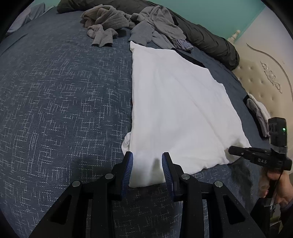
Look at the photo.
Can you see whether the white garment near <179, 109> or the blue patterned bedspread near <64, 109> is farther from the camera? The white garment
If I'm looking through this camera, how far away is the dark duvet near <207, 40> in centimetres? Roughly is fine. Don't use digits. Seventy-one centimetres
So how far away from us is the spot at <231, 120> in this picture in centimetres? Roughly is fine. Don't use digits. Thirty-two centimetres
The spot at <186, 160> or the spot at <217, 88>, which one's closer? The spot at <186, 160>
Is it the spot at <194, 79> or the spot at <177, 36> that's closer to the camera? The spot at <194, 79>
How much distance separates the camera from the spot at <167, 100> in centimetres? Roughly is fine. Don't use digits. Twenty-one centimetres
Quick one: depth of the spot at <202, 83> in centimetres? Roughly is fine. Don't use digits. Thirty-two centimetres
